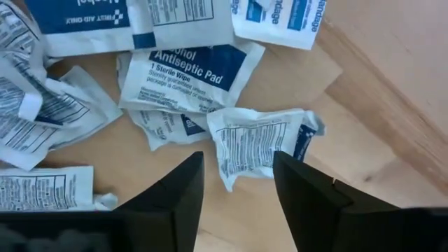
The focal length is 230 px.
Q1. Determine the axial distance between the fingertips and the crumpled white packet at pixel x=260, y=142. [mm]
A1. 15 millimetres

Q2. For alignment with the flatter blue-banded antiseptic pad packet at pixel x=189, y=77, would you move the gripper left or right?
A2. Left

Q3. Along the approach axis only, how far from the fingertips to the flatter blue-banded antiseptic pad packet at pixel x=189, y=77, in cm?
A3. 0.8 centimetres

